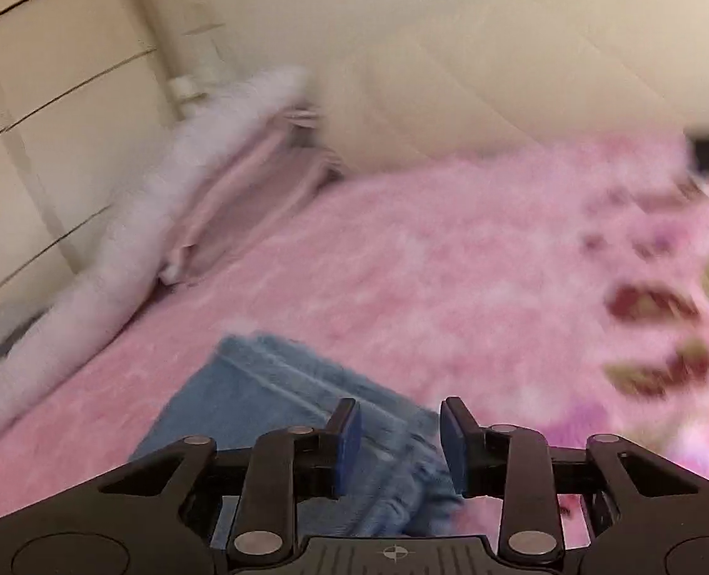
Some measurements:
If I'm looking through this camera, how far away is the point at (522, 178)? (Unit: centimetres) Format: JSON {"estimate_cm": 49.9}
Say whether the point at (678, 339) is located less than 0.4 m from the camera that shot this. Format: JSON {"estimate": true}
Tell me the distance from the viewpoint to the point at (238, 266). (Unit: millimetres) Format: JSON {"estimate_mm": 803}
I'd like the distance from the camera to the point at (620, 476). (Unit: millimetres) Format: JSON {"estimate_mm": 67}
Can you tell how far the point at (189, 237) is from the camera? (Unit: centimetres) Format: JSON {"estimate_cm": 85.8}
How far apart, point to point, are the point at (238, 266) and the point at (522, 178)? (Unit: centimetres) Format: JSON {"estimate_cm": 50.5}
